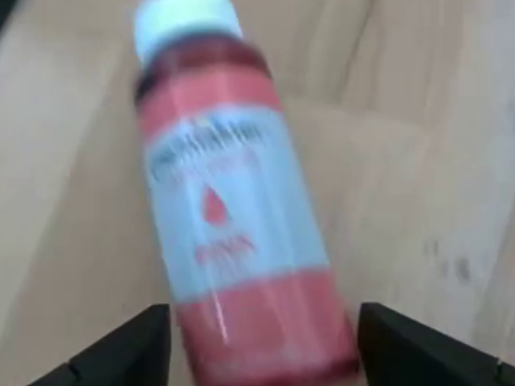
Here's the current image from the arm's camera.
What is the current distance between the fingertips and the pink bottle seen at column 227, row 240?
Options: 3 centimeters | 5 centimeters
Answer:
3 centimeters
